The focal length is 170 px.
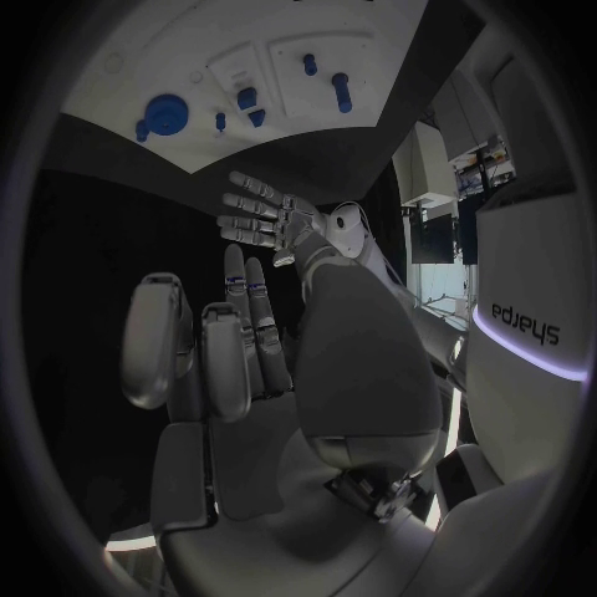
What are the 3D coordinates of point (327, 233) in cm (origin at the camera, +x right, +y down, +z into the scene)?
(6.7, -10.3, 33.3)

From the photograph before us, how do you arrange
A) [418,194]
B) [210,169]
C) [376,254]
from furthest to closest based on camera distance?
[418,194] > [376,254] > [210,169]

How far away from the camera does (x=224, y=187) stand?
39.0cm

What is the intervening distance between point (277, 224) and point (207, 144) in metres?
0.179

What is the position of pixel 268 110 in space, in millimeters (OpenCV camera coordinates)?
(-40, -215, 185)

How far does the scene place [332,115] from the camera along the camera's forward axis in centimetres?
20.7

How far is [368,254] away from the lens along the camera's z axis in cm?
38.1

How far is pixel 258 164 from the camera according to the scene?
332 mm

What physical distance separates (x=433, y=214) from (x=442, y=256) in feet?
3.112

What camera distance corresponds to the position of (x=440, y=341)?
35.2 centimetres

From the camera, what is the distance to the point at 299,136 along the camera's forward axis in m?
0.260

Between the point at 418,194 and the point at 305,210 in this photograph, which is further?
the point at 418,194

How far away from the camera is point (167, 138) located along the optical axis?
0.175 meters

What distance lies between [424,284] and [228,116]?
385.2cm

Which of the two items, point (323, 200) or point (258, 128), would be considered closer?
point (258, 128)

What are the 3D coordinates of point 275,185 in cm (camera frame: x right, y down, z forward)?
(-5.8, -25.8, 45.1)

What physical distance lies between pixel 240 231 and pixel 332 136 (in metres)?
0.232

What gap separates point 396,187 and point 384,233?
37.1cm

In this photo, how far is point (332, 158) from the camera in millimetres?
346

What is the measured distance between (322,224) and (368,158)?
0.205 meters

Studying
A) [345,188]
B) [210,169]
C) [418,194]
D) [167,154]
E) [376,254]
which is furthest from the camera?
[418,194]

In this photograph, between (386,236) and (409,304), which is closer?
(409,304)

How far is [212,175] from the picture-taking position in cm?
32.6
